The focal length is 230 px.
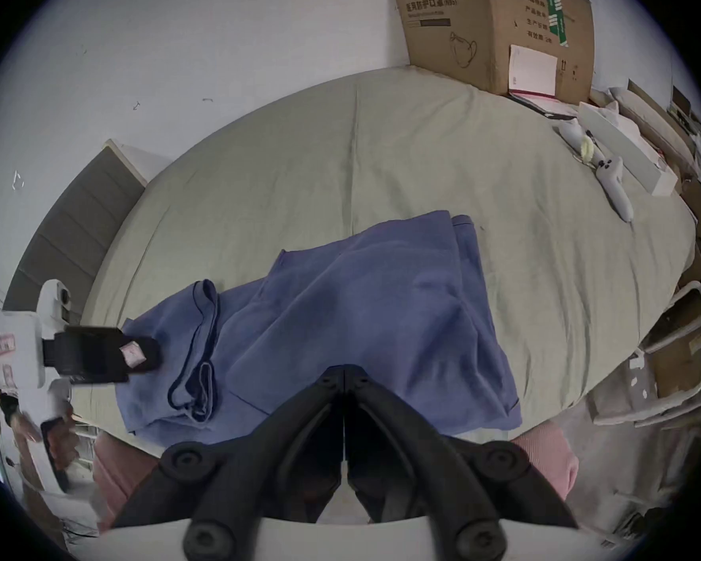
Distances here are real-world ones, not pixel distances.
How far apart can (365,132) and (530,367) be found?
1.310 feet

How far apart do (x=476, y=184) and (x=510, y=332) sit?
17.3 cm

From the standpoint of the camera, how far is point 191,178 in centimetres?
49.4

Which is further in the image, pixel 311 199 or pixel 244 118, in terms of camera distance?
pixel 244 118

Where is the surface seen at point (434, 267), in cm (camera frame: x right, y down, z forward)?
(5.6, -0.9, 14.4)

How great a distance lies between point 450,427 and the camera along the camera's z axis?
0.365 feet

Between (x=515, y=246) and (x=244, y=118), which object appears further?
(x=244, y=118)

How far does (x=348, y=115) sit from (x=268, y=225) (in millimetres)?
331

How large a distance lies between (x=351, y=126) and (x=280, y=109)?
0.447m

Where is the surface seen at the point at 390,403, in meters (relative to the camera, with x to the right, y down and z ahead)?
(0.015, 0.044, 0.073)

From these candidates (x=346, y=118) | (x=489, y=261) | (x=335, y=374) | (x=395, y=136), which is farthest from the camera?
(x=346, y=118)

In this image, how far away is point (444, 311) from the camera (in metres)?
0.131

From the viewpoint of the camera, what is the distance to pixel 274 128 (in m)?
0.484

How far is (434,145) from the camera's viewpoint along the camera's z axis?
277 mm

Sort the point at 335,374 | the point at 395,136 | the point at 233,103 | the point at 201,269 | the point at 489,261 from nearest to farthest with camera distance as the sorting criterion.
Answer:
1. the point at 335,374
2. the point at 489,261
3. the point at 201,269
4. the point at 395,136
5. the point at 233,103

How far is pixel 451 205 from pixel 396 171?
0.288 ft

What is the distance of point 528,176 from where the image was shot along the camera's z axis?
213 millimetres

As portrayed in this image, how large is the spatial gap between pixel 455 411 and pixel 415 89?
661 mm

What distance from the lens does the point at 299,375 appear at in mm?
152

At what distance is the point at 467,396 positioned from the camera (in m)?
0.114

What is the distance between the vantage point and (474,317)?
131 millimetres

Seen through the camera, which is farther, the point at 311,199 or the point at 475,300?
the point at 311,199

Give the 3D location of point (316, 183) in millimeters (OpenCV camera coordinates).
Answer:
(-46, -132, 287)
